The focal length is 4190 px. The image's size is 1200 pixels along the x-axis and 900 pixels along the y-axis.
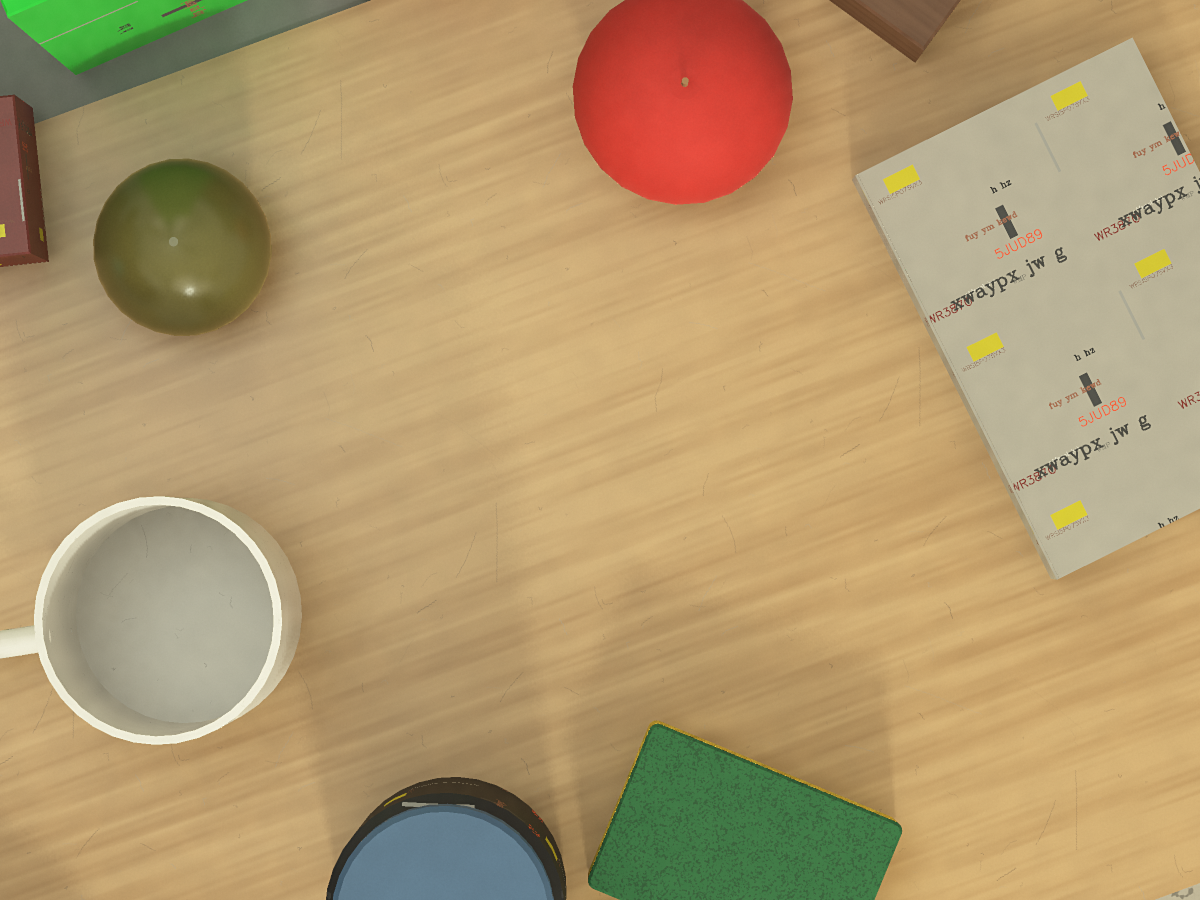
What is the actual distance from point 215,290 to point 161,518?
0.103 metres

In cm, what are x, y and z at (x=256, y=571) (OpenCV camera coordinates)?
(-13.1, 4.6, 160.4)

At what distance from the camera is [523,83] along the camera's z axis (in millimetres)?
1611

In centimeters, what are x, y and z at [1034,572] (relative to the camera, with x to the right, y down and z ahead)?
(16.7, 4.7, 160.8)

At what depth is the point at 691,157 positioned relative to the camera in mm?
1542

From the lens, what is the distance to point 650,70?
1.536m

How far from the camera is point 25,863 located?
1.606m

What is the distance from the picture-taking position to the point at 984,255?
1588mm

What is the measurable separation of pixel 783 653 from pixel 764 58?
231mm

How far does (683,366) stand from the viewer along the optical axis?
1.609 metres

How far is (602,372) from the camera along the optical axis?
1.609 meters

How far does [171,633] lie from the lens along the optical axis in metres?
1.603

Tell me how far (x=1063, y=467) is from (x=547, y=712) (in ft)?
0.715

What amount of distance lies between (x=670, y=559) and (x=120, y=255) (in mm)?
241
